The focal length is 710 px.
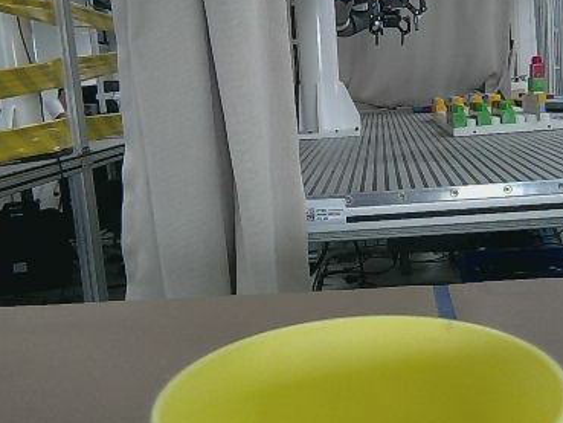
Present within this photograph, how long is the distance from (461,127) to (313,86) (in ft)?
1.66

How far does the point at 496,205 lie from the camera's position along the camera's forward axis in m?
1.04

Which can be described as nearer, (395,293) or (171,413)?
(171,413)

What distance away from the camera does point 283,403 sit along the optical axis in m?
0.17

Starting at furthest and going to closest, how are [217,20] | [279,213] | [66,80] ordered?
[66,80] → [279,213] → [217,20]

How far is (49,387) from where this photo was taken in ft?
1.24

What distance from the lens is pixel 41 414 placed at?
0.35m

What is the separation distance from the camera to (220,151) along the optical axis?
0.99m

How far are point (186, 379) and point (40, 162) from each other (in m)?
2.10

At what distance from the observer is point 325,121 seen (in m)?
2.12

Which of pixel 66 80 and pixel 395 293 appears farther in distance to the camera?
pixel 66 80

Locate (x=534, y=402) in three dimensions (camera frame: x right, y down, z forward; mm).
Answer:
(50, 38, 138)

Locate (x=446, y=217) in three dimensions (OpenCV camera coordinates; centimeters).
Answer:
(24.7, 0.9, 105.0)

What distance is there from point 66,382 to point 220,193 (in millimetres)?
622

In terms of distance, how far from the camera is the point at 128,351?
41.3 cm

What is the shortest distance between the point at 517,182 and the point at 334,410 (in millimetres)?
937

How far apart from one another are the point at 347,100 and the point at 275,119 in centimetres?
117.2

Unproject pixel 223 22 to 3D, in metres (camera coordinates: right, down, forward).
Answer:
(-0.077, -0.252, 0.947)

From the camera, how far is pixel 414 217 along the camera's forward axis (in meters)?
1.07

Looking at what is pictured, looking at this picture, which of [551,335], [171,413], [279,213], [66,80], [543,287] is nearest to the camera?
[171,413]

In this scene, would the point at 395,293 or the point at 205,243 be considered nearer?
the point at 395,293

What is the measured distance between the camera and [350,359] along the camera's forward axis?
0.555 ft
